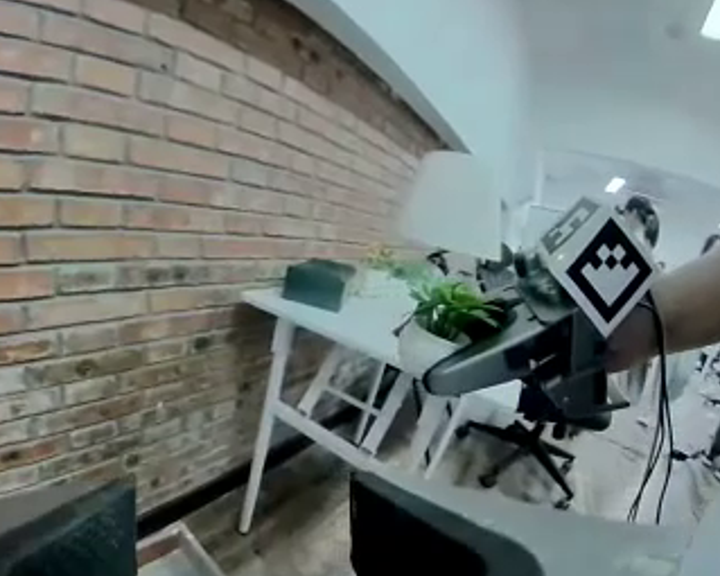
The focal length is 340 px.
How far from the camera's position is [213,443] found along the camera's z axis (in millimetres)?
895

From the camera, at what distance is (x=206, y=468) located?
0.903m

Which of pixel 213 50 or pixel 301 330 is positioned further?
pixel 301 330

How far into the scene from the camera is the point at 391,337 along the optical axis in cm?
71.5

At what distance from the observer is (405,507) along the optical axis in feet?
0.230

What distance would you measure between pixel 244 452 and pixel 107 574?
1.171 meters

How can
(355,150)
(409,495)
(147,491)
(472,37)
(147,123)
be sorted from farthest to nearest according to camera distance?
(472,37) > (355,150) > (147,491) > (147,123) > (409,495)

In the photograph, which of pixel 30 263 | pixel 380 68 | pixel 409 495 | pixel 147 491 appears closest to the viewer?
pixel 409 495

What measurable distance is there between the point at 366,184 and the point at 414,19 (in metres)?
0.566

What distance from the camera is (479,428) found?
188.2cm

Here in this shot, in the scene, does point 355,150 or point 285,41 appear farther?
point 355,150

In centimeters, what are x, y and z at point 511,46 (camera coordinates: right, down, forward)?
(121.7, -175.6, 233.5)

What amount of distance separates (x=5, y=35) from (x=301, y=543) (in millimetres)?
1417

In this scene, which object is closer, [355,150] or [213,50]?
[213,50]

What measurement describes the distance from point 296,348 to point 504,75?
2336mm

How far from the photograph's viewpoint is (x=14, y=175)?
1.067 feet

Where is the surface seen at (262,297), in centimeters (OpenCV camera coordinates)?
(-22.3, 2.1, 77.6)

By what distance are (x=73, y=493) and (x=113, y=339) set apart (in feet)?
2.107

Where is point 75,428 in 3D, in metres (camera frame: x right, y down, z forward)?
(-0.555, 0.290, 0.498)

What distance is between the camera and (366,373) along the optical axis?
174.5 cm

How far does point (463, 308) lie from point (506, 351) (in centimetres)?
5.6

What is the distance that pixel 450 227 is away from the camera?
2.009ft

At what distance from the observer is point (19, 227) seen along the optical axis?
1.143 feet
